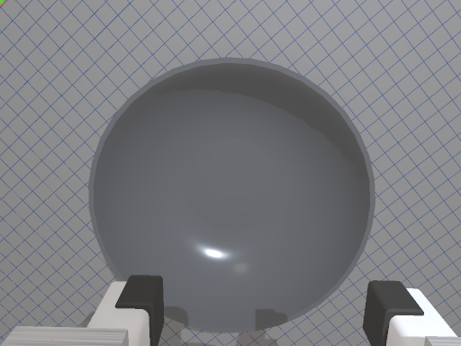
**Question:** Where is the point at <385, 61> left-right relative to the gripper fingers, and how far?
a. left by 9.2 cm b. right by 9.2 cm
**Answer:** b.

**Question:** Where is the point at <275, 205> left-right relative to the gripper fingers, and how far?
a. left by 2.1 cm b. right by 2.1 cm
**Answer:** b.

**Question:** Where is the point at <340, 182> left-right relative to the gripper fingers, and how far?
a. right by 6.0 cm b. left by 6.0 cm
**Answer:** a.

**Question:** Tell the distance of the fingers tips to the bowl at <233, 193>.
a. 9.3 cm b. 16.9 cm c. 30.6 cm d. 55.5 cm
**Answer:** b.

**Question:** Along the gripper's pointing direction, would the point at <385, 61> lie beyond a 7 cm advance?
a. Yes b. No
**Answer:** a.

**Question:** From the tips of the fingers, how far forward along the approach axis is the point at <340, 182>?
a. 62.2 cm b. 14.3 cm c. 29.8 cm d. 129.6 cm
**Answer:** b.

